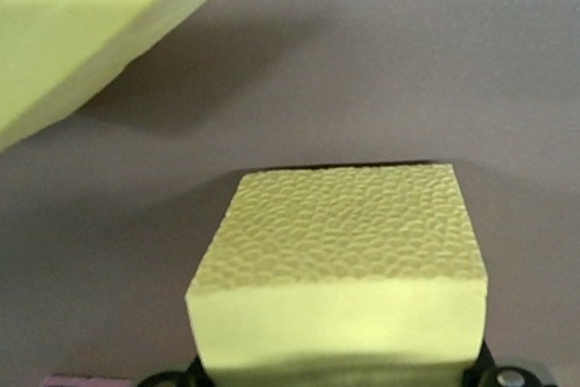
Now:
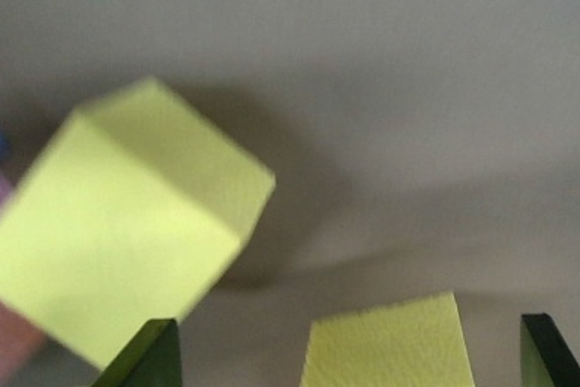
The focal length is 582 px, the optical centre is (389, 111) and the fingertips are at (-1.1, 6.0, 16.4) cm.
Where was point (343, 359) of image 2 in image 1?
[281, 217]
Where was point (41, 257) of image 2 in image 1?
out of view
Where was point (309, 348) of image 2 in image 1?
[232, 204]
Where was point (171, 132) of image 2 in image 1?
out of view
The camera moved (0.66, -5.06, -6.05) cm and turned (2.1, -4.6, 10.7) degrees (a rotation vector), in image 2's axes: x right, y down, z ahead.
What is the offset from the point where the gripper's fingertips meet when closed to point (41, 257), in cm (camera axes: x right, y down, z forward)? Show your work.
Match in image 1: out of view, so can't triangulate
Depth ≈ 16.7 cm
Right of the camera = (x - centre x) · depth / focal length = (41 - 389) · 16.7 / 582 = -10.0 cm
Down from the camera = (y - centre y) · depth / focal length = (257 - 111) · 16.7 / 582 = 4.2 cm
Offset = (right, down, depth) - fingertips = (-10.0, 4.2, 16.7) - (-1.1, 6.0, 16.4) = (-8.9, -1.8, 0.3) cm
Between the fingers? no
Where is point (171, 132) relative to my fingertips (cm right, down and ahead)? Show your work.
Match in image 1: out of view, so can't triangulate
Depth ≈ 19.6 cm
Right of the camera = (x - centre x) · depth / focal length = (171 - 389) · 19.6 / 582 = -7.3 cm
Down from the camera = (y - centre y) · depth / focal length = (132 - 111) · 19.6 / 582 = 0.7 cm
Offset = (right, down, depth) - fingertips = (-7.3, 0.7, 19.6) - (-1.1, 6.0, 16.4) = (-6.2, -5.3, 3.2) cm
Between the fingers? no
